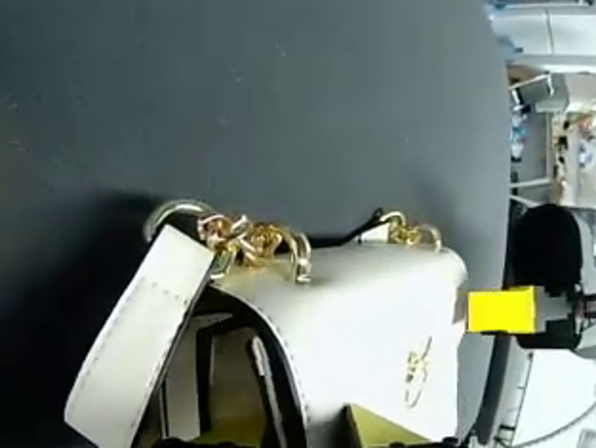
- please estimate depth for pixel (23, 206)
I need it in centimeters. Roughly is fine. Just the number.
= 8
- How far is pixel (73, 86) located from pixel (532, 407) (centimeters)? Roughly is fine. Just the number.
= 499
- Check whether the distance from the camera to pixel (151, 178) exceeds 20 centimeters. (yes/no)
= no
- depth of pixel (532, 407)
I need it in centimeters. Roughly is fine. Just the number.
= 370
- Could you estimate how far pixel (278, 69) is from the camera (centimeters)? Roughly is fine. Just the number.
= 16
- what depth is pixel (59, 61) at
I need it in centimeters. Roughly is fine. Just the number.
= 9
